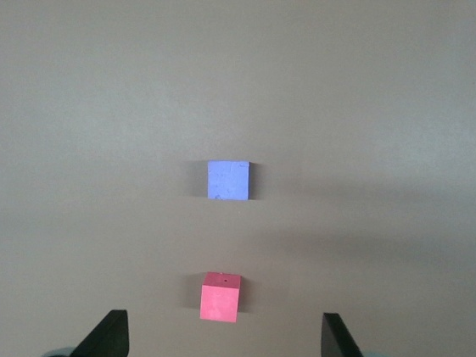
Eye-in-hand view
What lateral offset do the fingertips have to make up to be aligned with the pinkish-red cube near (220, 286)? 3.2 centimeters left
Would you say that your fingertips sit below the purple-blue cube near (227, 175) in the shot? yes
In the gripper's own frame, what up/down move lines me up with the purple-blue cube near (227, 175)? 8.0 centimeters up
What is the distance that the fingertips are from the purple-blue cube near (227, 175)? ~35.2 centimeters
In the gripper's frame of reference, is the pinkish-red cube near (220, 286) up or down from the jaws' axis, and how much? 9.7 centimeters down
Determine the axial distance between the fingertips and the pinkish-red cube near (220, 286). ~35.9 centimeters
